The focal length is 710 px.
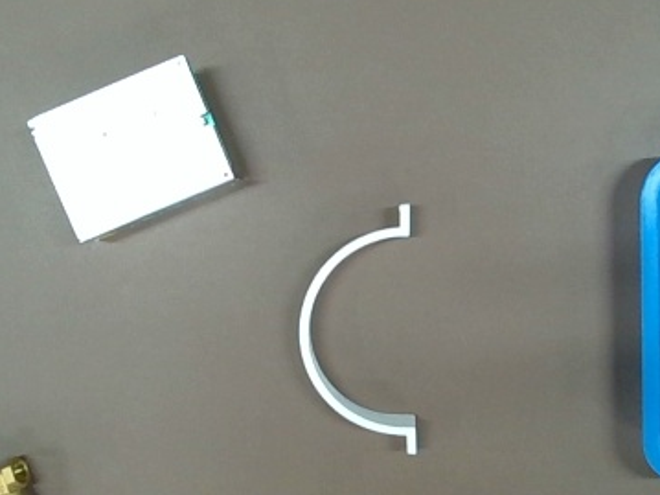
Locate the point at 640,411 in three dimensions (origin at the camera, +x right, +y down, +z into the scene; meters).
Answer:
(0.259, 0.137, 0.576)

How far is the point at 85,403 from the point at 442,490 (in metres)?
0.31

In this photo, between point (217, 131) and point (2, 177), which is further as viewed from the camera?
point (2, 177)

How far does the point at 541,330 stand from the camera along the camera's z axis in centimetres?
57.7

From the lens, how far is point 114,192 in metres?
0.55

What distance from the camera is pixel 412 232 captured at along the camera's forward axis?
0.58 metres

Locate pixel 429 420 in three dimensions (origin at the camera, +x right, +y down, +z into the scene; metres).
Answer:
(0.083, 0.145, 0.584)

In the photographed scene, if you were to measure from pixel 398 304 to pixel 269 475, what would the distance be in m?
0.18

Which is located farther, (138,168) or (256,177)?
(256,177)

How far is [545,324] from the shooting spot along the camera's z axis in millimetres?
576

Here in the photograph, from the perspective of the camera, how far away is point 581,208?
57.1cm

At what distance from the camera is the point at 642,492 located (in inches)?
22.81

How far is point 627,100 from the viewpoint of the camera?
56.5 centimetres

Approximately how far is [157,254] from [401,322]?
0.680 feet

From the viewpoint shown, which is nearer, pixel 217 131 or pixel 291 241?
pixel 217 131

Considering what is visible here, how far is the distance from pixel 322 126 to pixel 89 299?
238mm

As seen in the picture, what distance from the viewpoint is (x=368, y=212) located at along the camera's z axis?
0.58 meters

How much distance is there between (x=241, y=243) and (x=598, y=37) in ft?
1.07

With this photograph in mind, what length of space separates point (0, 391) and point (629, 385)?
526 mm

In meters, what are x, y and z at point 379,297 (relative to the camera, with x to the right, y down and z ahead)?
(0.041, 0.041, 0.581)

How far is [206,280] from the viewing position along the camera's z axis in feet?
1.93
